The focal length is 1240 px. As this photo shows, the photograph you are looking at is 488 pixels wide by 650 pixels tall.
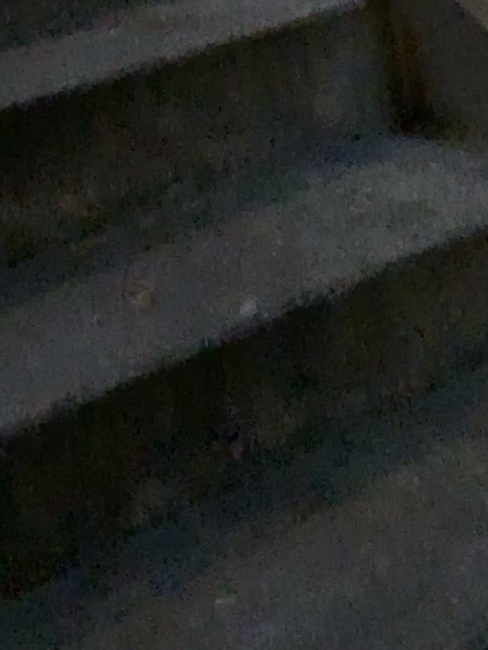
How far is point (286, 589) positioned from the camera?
1106 mm

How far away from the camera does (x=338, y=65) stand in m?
1.56

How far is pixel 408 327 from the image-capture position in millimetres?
1309

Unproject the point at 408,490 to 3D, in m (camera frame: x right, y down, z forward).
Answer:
(0.16, 0.16, 1.21)

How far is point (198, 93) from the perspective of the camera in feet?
4.80

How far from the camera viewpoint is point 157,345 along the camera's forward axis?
3.87 ft

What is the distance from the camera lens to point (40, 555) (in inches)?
45.4

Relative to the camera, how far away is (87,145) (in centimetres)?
141

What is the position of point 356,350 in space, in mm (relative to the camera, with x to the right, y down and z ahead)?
(115, 25, 1281)

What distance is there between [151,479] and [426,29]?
0.71 meters

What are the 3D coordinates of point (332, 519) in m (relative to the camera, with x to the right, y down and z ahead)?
(0.08, 0.18, 1.19)

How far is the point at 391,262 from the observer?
1.27m

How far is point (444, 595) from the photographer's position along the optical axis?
1.07 m
